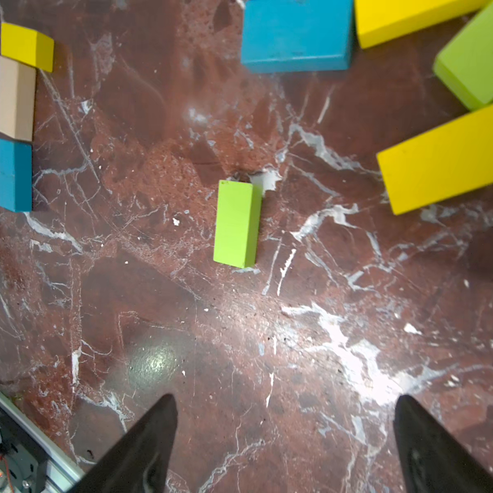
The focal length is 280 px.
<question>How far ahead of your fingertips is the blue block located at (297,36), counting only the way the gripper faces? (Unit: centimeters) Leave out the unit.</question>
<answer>11.2</answer>
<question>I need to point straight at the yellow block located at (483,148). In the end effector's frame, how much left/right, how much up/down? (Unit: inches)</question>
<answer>right 3.4, then up 2.8</answer>
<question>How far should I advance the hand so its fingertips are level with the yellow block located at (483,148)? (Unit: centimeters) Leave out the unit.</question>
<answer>6.4</answer>
